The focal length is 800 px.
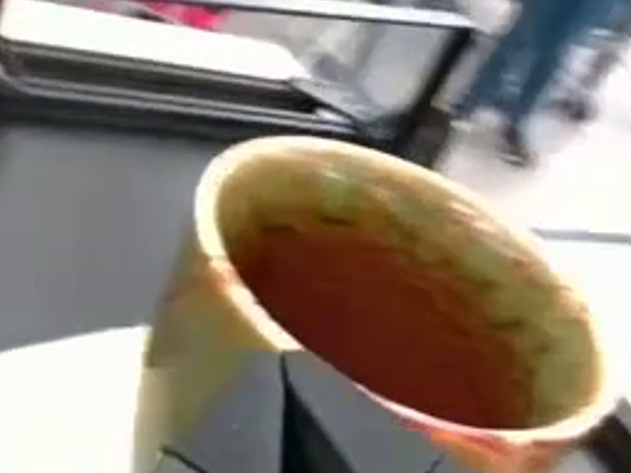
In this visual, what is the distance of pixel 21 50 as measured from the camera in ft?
1.717

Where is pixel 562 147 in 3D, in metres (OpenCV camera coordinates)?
(1.000, -0.367, 3.501)

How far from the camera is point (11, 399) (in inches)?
9.80

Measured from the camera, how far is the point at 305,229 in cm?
22.1

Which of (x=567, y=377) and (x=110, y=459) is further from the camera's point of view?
(x=110, y=459)

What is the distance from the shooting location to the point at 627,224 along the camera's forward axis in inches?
122.34

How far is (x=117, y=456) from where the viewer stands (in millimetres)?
252

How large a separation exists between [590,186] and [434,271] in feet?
10.479

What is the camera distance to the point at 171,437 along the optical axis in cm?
16.3

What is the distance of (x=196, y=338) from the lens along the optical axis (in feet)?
0.516

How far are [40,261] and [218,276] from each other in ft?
0.842

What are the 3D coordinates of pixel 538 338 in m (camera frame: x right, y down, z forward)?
(0.053, 0.025, 0.204)

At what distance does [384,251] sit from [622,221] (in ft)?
10.089

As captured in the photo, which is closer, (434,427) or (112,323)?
(434,427)

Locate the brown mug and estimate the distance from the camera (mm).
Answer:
(394, 303), 229 mm

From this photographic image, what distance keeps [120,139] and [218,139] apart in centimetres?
8.6

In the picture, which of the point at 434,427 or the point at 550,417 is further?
the point at 550,417

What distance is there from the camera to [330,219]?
0.223 metres
